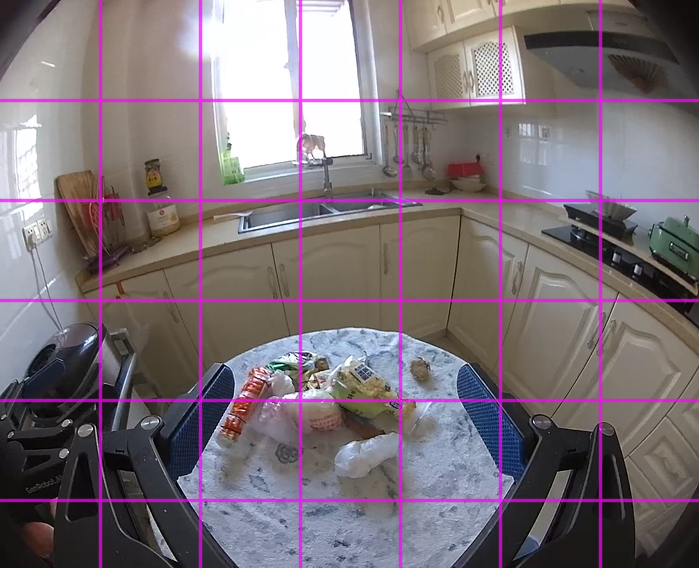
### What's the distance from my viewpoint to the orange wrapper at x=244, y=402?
roughly 33.9 cm

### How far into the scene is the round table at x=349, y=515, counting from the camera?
roughly 22.6 cm

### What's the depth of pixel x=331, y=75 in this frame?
roughly 122.2 cm

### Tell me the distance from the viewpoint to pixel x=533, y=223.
roughly 87.8 cm

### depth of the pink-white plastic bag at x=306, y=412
roughly 31.5 cm

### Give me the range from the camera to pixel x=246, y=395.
roughly 34.9 cm

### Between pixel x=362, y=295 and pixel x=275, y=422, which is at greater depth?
pixel x=362, y=295

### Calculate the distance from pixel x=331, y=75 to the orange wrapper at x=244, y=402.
roughly 165.5 cm

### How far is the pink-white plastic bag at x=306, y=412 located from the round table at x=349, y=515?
roughly 14.6 cm

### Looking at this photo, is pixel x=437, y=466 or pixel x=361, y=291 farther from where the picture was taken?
pixel x=361, y=291

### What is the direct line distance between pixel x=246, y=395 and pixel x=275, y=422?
roughly 6.7 cm

